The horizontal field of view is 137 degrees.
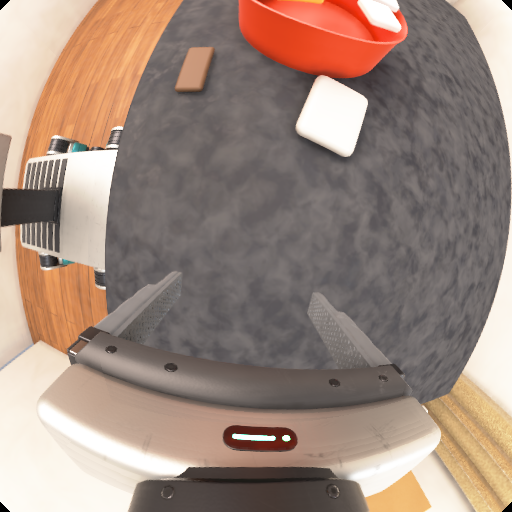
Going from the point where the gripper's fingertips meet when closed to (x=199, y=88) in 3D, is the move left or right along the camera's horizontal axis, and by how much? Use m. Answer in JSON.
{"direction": "left", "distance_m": 0.101}

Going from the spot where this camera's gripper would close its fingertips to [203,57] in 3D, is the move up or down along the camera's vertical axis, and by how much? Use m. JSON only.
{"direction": "up", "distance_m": 0.448}

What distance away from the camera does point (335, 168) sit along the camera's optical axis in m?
0.371

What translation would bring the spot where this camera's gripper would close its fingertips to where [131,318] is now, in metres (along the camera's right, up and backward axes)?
(-0.060, 0.003, 0.103)

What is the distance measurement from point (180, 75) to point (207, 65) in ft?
0.192

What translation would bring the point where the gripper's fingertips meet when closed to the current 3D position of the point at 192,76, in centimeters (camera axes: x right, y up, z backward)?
(-11.7, 39.5, -10.2)

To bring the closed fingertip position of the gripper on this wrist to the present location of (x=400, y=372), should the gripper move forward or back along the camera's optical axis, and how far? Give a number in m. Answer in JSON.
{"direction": "back", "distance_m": 0.122}

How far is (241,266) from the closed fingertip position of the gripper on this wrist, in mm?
197

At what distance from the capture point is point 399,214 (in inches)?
15.47

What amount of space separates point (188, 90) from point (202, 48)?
4.71 inches

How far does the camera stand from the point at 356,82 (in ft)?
1.088

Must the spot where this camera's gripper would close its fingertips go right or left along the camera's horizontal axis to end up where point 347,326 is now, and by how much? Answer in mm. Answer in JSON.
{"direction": "right", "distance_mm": 74}

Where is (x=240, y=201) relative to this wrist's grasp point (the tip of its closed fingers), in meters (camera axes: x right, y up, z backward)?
(-0.019, 0.136, -0.173)

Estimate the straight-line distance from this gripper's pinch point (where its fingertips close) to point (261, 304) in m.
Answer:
0.221

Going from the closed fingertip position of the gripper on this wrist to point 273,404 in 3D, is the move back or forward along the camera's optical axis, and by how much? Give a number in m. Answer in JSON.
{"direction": "back", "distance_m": 0.151}

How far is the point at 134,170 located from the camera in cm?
35.5

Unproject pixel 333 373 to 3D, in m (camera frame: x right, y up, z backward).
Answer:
(0.030, -0.046, -0.071)

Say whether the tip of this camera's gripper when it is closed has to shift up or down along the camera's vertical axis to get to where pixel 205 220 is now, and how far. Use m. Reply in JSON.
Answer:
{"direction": "up", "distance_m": 0.103}

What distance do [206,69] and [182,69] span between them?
51mm

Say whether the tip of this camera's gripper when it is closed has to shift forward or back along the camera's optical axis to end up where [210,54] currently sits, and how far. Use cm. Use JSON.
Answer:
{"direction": "forward", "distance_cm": 9.3}
